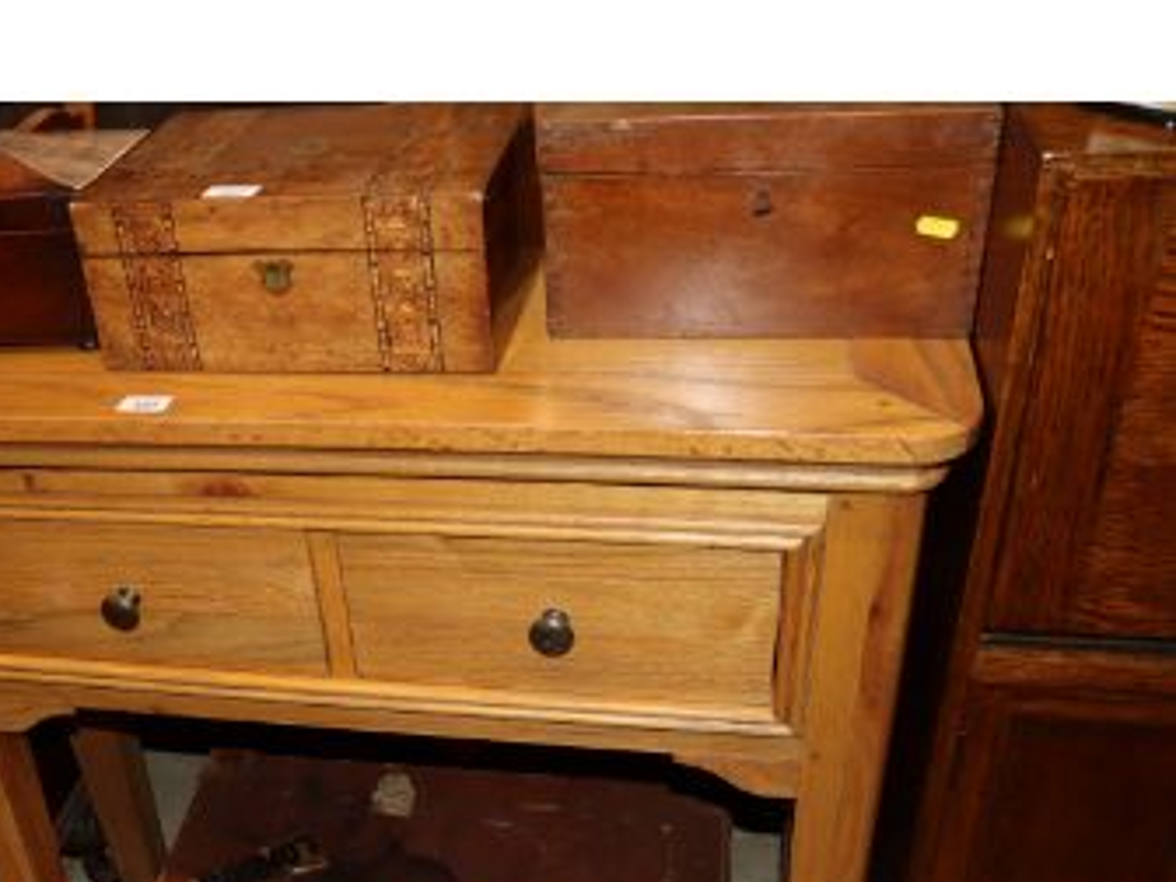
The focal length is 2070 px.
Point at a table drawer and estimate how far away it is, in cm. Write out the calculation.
Pixel: (568, 617)
Opposite edges: (348, 600), (778, 635)
Span in the image = sqrt((778 - 348)^2 + (635 - 600)^2) = 431 px
Real span ≈ 38.1 cm
Distance from the camera = focal length * real span / span in the image = 2070 * 38.1 / 431 = 183.0 cm
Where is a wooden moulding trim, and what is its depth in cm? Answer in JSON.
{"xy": [390, 463], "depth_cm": 176.0}
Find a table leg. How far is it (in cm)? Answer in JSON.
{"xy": [838, 782], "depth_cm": 186.6}
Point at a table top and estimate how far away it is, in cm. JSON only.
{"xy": [435, 407], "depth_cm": 174.2}
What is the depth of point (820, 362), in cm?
173.7
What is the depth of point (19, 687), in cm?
204.2
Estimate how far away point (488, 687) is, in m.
1.898
